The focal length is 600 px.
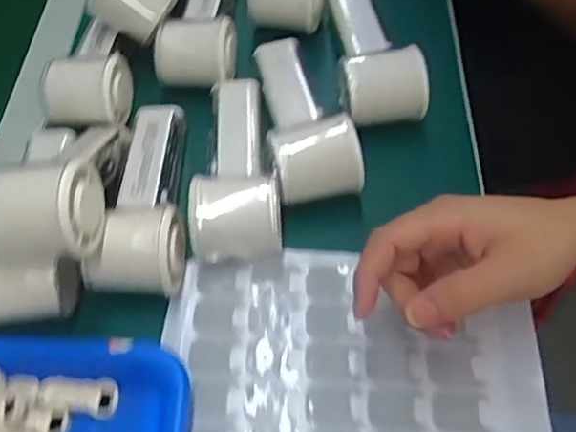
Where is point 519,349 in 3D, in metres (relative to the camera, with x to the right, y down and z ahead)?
(0.139, 0.080, 0.385)

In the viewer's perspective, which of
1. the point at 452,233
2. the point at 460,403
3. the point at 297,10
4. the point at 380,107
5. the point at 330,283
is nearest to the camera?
the point at 452,233

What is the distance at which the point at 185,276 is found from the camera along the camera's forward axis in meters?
0.412

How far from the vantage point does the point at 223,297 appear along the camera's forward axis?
0.408m

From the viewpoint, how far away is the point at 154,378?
1.219 ft

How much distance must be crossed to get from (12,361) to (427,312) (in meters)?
0.255

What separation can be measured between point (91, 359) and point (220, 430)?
91 mm

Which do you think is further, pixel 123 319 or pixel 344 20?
pixel 344 20

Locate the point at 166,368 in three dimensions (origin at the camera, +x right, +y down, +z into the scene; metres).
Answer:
(-0.075, 0.093, 0.371)

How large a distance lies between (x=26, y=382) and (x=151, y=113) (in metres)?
0.211

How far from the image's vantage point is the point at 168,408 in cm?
36.8

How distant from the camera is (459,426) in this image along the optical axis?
367 millimetres

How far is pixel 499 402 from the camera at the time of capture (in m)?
0.374

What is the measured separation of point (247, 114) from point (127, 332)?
178mm

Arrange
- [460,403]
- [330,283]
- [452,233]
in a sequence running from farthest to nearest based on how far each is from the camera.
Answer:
[330,283], [460,403], [452,233]

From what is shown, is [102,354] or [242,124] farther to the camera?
[242,124]

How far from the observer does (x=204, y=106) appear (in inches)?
19.25

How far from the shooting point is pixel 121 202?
40.4 centimetres

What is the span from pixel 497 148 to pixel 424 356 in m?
0.456

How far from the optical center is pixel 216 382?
1.249ft

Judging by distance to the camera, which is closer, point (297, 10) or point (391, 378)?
point (391, 378)

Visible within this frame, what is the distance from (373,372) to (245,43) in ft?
0.923

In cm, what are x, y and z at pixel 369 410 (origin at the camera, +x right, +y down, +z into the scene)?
(4.7, 11.5, 37.2)
